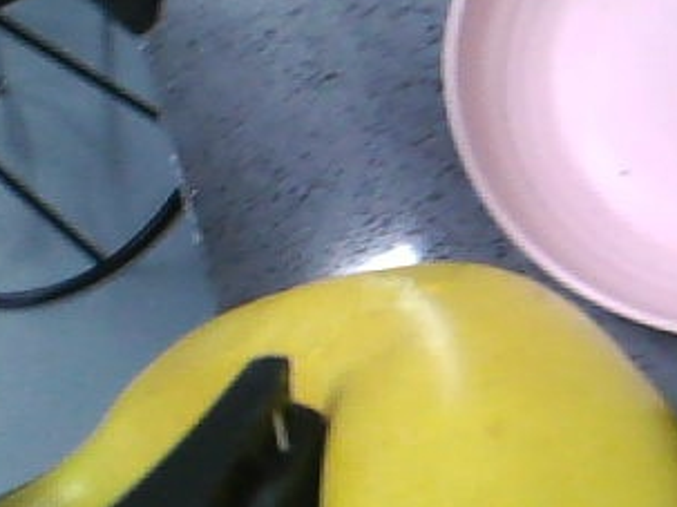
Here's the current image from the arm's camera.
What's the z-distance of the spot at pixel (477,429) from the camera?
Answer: 106 millimeters
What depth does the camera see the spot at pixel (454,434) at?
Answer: 107 millimeters
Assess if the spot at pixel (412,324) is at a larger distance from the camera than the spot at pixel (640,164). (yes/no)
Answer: no
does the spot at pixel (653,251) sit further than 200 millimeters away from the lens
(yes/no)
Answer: yes
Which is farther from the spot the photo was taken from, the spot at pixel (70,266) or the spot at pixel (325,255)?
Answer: the spot at pixel (70,266)
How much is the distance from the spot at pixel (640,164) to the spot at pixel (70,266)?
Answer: 1189 millimeters
